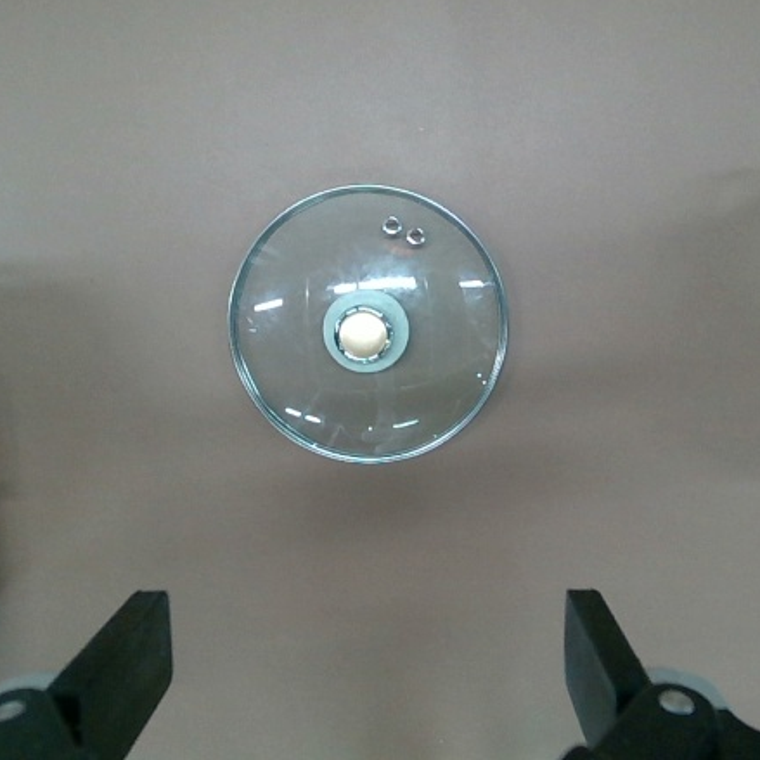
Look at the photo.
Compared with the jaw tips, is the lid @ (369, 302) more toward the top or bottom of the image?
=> top
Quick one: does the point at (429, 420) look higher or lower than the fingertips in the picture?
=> higher
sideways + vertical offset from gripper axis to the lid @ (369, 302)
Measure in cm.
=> left: 2.6 centimetres, up: 6.9 centimetres
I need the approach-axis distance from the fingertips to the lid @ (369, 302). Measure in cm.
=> 40.0 centimetres
